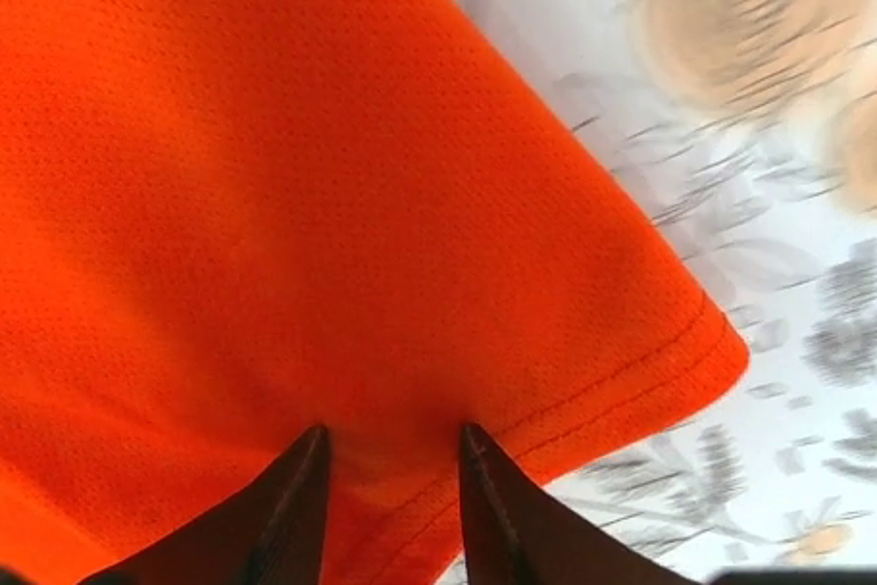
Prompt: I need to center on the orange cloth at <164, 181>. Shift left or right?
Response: To reach the orange cloth at <164, 181>, the hand has to go left.

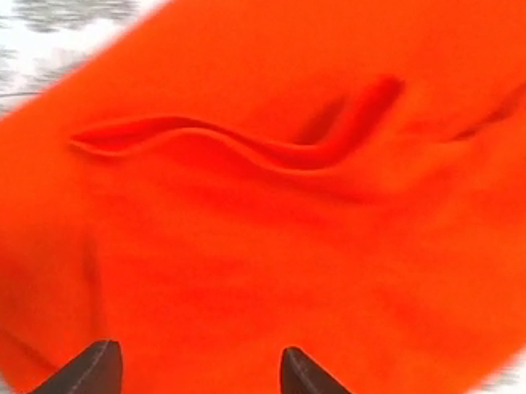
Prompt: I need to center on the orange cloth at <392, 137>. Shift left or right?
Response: To reach the orange cloth at <392, 137>, the hand has to go right.

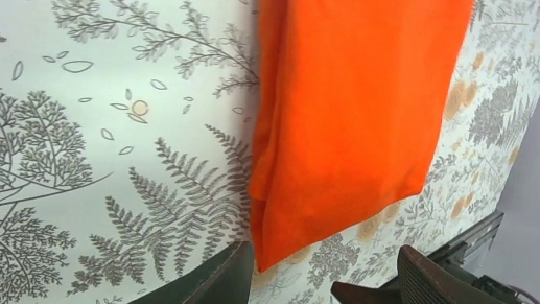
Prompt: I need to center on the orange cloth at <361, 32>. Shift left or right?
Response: To reach the orange cloth at <361, 32>, the hand has to go right.

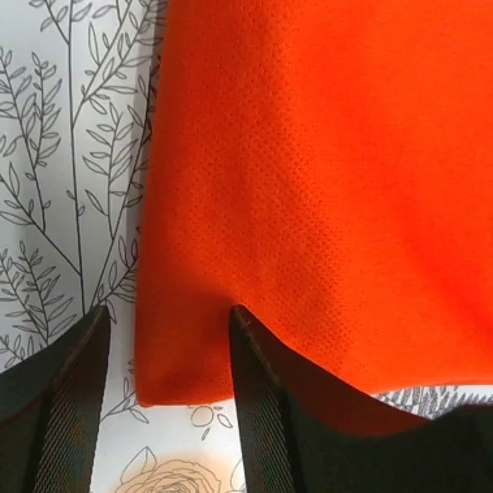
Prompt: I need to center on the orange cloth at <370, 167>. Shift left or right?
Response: To reach the orange cloth at <370, 167>, the hand has to go right.

